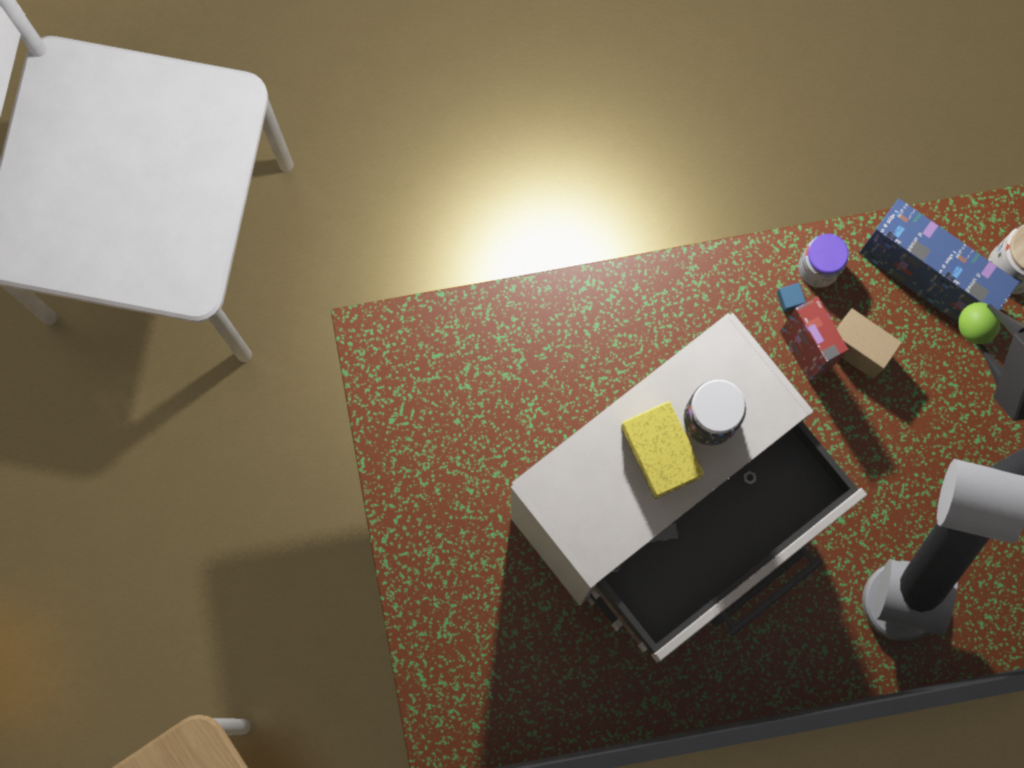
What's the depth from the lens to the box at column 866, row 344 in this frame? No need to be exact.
3.0 metres

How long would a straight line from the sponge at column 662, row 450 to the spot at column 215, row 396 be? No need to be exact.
1.4 metres

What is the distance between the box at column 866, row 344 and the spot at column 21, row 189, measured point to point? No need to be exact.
1.4 metres

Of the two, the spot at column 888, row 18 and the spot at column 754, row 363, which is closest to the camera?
the spot at column 754, row 363

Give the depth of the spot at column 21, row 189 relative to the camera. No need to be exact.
3.3 metres

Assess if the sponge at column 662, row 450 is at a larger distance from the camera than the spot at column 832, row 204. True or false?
false

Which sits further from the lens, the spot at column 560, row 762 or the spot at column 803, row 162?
the spot at column 803, row 162

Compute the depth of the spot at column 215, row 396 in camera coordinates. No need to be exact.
3.7 metres

